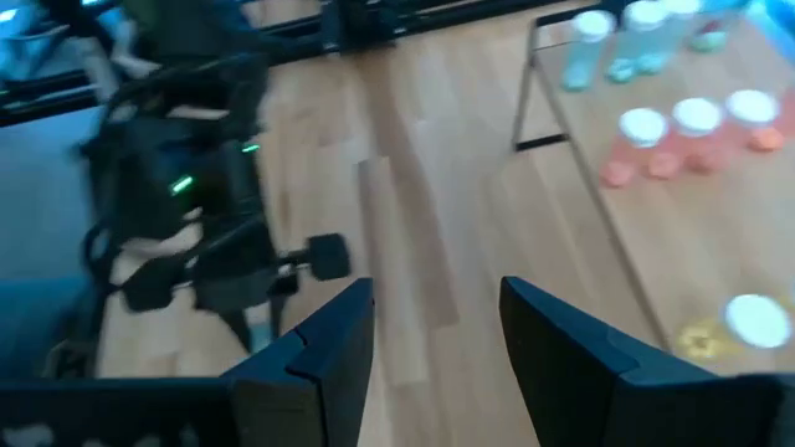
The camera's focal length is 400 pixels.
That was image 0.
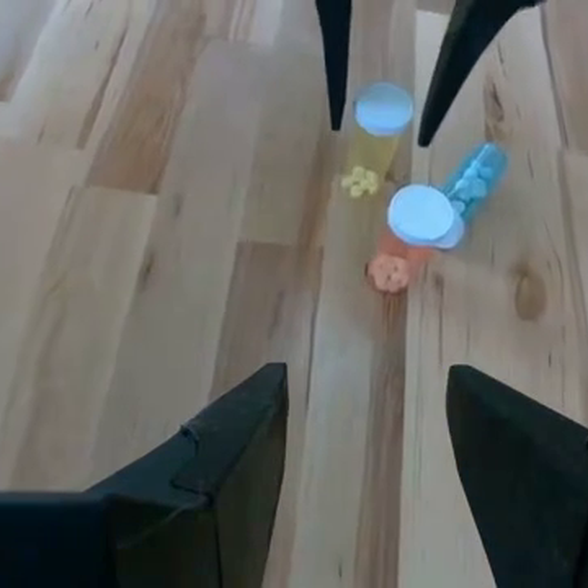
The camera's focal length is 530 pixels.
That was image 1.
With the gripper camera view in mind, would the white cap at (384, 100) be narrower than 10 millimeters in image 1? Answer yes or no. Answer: No
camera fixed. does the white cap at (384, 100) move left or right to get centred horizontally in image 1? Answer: Left
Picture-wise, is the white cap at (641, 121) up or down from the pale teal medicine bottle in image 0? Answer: Down
